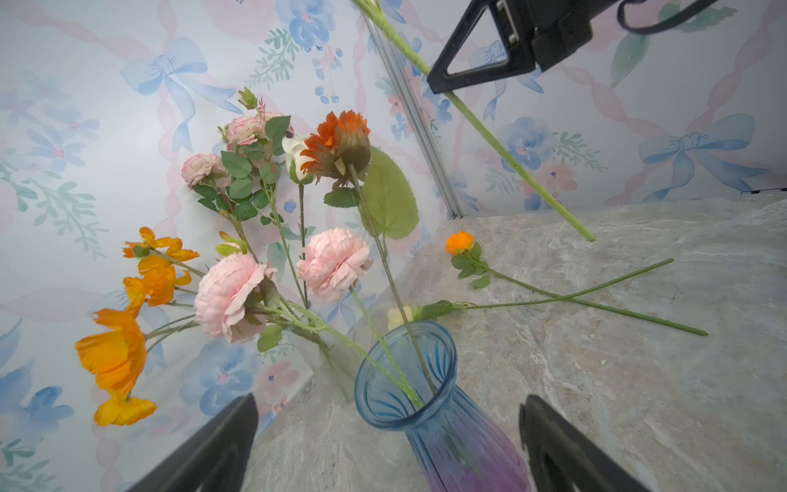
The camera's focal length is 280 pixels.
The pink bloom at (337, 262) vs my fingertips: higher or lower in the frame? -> Higher
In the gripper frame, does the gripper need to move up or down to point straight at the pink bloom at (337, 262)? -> Down
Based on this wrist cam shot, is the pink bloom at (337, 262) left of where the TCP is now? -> Yes
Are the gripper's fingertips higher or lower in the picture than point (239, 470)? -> Higher
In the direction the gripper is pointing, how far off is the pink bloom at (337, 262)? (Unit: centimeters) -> 17.3 cm
